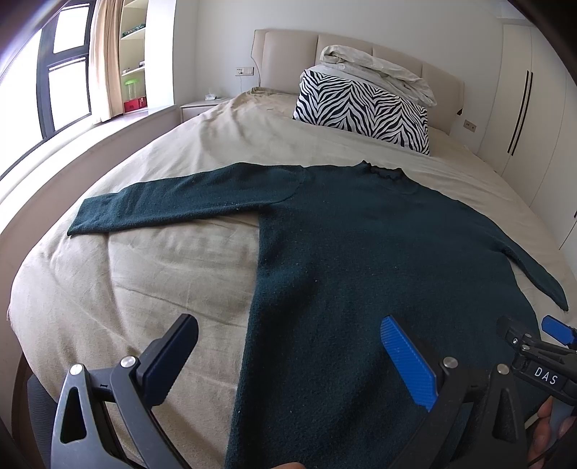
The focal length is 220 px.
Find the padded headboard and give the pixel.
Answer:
(288,51)

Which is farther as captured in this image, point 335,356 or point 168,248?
point 168,248

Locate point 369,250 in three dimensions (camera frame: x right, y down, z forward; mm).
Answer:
(114, 0, 303)

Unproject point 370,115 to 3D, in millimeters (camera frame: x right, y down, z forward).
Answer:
(329, -544, 733)

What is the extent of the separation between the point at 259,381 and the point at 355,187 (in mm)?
384

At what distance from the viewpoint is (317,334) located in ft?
0.677

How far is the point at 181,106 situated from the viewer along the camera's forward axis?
58.25 inches

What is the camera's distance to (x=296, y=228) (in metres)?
0.312

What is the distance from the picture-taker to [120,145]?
40.95 inches

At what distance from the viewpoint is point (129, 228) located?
0.266 meters

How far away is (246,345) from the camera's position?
183 millimetres

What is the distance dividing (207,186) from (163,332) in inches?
10.17

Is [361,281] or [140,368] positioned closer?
[140,368]

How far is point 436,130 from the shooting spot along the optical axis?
1.332 meters

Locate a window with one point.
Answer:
(65, 93)

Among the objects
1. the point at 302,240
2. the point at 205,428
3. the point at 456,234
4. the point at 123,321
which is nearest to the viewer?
the point at 205,428

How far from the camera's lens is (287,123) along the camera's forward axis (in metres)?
0.717

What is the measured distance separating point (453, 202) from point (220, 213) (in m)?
0.532

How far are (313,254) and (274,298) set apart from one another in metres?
0.086
